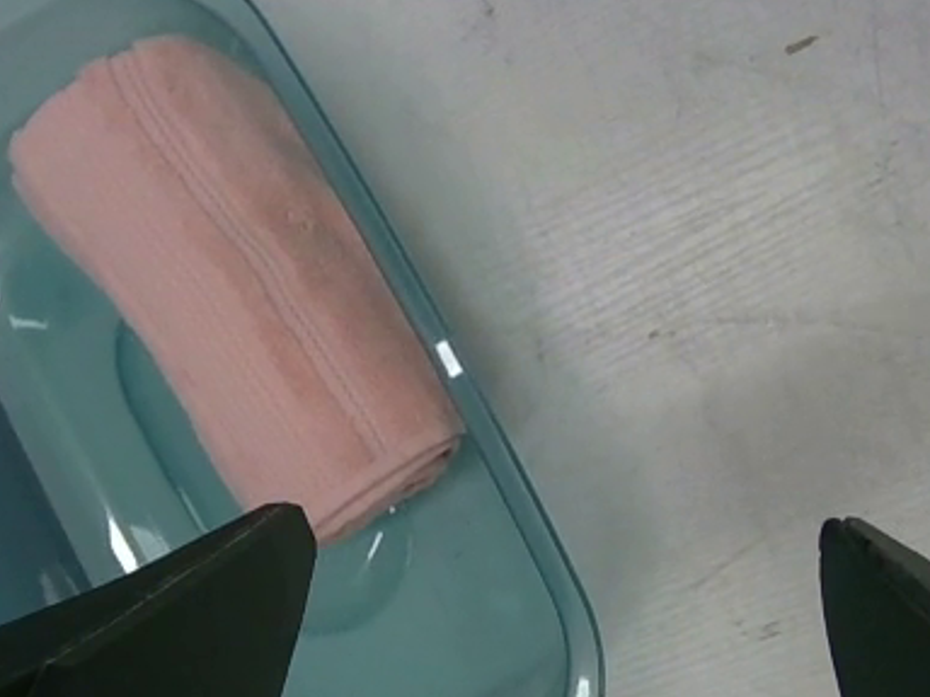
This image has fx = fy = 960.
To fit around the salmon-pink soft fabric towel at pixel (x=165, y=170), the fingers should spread 8.6cm.
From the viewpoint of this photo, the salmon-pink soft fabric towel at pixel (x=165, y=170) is 33.1cm away.
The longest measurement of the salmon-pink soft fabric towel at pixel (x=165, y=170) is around 18.7cm.
